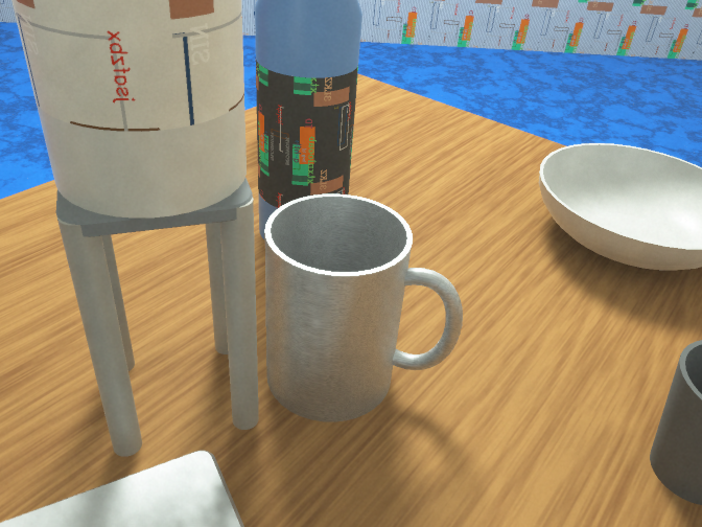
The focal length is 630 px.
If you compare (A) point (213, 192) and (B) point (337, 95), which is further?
(B) point (337, 95)

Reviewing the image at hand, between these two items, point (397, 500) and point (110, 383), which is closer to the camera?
point (110, 383)

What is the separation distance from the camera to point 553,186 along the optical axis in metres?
0.601

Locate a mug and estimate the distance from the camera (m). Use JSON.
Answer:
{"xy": [342, 312], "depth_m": 0.332}

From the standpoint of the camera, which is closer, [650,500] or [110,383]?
[110,383]

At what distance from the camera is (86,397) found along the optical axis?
0.387 meters

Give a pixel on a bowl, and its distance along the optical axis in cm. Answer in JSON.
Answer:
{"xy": [645, 206], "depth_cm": 61.6}

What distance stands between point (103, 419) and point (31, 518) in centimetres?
7.3

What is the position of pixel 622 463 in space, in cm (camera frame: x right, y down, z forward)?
(16.3, 12.0, 37.3)

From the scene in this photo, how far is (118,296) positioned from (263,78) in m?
0.187

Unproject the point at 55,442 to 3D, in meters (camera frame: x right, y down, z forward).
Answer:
(-0.167, 0.102, 0.360)

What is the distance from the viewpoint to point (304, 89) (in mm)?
441

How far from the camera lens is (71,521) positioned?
1.017ft

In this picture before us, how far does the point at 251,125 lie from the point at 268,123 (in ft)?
0.863

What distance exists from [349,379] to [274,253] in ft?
0.291

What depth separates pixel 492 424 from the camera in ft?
1.284

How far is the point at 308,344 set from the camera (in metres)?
0.349

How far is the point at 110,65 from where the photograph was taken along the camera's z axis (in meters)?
0.231

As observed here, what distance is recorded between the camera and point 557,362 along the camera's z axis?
0.440 m
